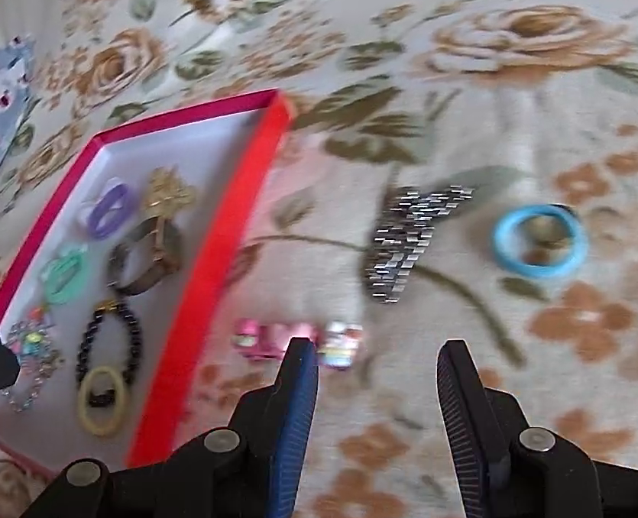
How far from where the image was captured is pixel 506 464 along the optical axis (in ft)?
0.237

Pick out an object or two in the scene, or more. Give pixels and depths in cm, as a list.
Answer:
- bedspread (592, 50): 24.6 cm
- pink clip (263, 337): 22.4 cm

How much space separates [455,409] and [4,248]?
563 mm

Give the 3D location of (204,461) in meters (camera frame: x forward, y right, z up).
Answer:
(0.076, -0.021, -0.036)

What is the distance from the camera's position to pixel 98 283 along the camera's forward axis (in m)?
0.314

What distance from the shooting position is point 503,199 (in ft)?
0.711

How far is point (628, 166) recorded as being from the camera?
19.0cm

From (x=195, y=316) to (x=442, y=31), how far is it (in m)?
0.277

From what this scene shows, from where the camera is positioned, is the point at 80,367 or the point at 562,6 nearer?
the point at 80,367

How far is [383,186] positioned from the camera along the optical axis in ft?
0.865

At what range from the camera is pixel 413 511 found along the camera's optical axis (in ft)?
0.457

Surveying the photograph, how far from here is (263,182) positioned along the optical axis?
31.3 cm

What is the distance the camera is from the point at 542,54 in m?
0.264

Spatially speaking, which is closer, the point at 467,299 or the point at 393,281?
the point at 467,299

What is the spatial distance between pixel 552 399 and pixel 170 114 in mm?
350

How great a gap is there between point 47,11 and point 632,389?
2.797 feet

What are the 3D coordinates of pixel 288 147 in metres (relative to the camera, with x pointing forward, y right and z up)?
(0.333, -0.023, 0.080)

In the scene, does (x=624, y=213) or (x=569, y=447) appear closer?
(x=569, y=447)
